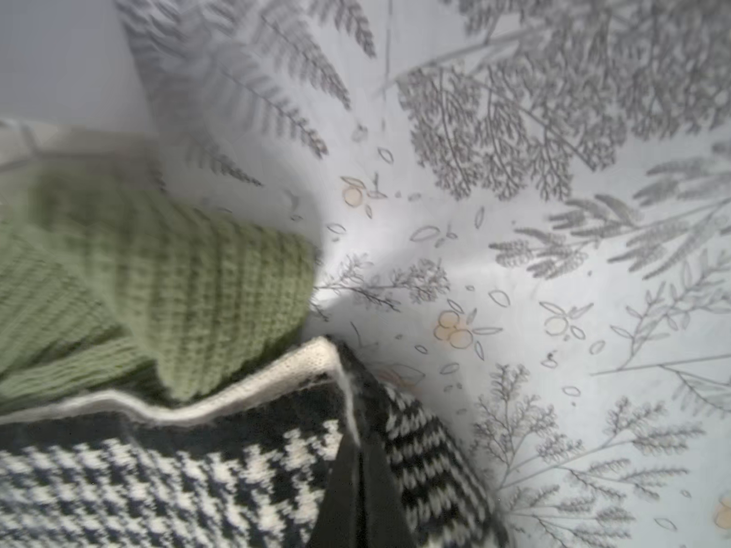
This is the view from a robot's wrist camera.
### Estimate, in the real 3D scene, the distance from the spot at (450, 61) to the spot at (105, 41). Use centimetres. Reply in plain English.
A string stretched from the spot at (450, 61) to the spot at (105, 41) would measure 12.6 centimetres.

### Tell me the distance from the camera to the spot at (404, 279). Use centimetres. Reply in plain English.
The z-distance from the camera to the spot at (404, 279) is 13.0 centimetres.

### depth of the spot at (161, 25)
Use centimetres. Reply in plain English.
The z-distance from the camera to the spot at (161, 25) is 11.8 centimetres.

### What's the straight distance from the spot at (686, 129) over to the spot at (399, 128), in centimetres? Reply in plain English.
The distance from the spot at (686, 129) to the spot at (399, 128) is 9.3 centimetres.

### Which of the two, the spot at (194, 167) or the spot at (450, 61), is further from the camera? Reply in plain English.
Of the pair the spot at (194, 167) and the spot at (450, 61), the one farther out is the spot at (194, 167).

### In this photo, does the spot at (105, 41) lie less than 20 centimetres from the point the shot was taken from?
Yes

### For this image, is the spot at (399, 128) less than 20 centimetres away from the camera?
Yes

